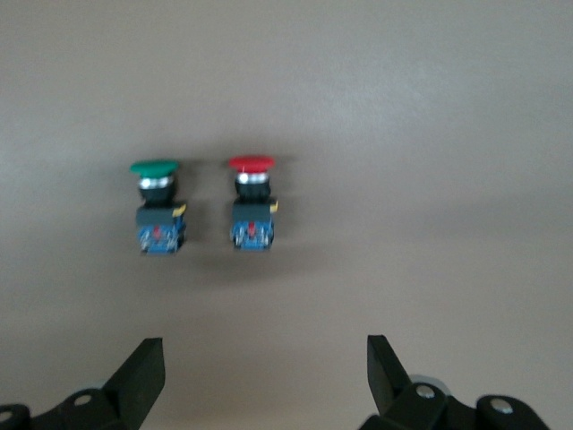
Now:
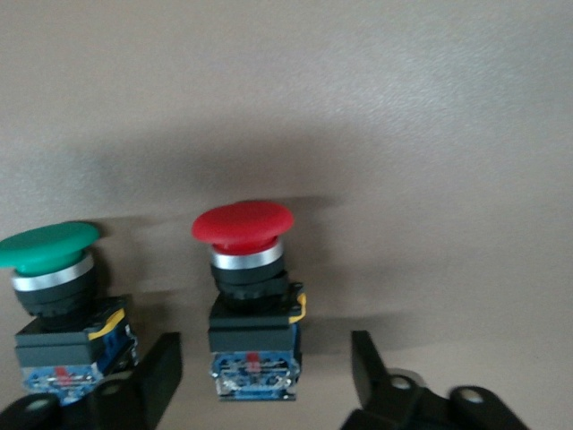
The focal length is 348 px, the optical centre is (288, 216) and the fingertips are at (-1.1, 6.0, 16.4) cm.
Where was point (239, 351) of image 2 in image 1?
[245, 221]
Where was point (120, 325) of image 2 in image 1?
[182, 214]
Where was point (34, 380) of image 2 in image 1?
[142, 233]
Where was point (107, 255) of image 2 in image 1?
[178, 178]
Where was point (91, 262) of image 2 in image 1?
[172, 179]
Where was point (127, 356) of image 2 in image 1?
[181, 234]
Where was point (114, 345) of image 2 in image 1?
[178, 224]
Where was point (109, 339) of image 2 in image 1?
[178, 219]
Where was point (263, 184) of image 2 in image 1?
[261, 147]
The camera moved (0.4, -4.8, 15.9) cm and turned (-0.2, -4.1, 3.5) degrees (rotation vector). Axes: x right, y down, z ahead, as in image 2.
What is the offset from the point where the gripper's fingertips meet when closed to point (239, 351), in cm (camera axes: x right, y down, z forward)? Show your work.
Match in image 1: (245, 221)
Lens distortion: small
Corrected for the turn = (245, 221) rotated by (0.2, 4.1, -3.5) degrees = (270, 222)
Disparity in y = 222 - 351 = -129 px
Pixels from centre = 222 - 216 = 6 px
Depth = (focal length * move down - pixels from centre * move ahead) / disparity = (348 * (-4.8) - 6 * 15.9) / (-129) = (-1670.4 - 95.4) / (-129) = -1765.8 / (-129) = 13.7 cm
Right of the camera = (x - centre x) * depth / focal length = (239 - 288) * 13.7 / 348 = -1.9 cm
Down from the camera = (y - centre y) * depth / focal length = (351 - 216) * 13.7 / 348 = 5.3 cm
Offset = (right, down, depth) - fingertips = (-1.9, 5.3, 13.7) - (-1.1, 6.0, 16.4) = (-0.8, -0.7, -2.7) cm
If I closed now, would that point be between the fingertips? maybe
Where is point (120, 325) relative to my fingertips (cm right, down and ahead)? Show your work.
Match in image 1: (182, 214)
Lens distortion: small
Corrected for the turn = (182, 214) rotated by (0.2, 4.1, -3.5) degrees = (209, 218)
Disparity in y = 218 - 325 = -107 px
Pixels from centre = 218 - 216 = 2 px
Depth = (focal length * move down - pixels from centre * move ahead) / disparity = (348 * (-4.8) - 2 * 15.9) / (-107) = (-1670.4 - 31.8) / (-107) = -1702.2 / (-107) = 15.9 cm
Right of the camera = (x - centre x) * depth / focal length = (120 - 288) * 15.9 / 348 = -7.7 cm
Down from the camera = (y - centre y) * depth / focal length = (325 - 216) * 15.9 / 348 = 5.0 cm
Offset = (right, down, depth) - fingertips = (-7.7, 5.0, 15.9) - (-1.1, 6.0, 16.4) = (-6.6, -1.0, -0.5) cm
If I closed now, would that point be between the fingertips? no
